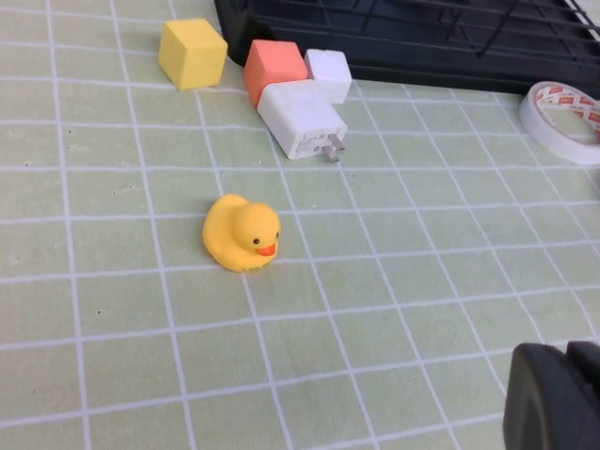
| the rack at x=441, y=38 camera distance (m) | 0.60 |
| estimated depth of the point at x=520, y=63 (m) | 0.59 |
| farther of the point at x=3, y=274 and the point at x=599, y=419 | point at x=3, y=274 |
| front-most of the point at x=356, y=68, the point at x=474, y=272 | point at x=474, y=272 |
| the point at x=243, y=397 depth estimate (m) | 0.34 |
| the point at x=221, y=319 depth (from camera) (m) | 0.36 |
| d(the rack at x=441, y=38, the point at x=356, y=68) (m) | 0.11 |
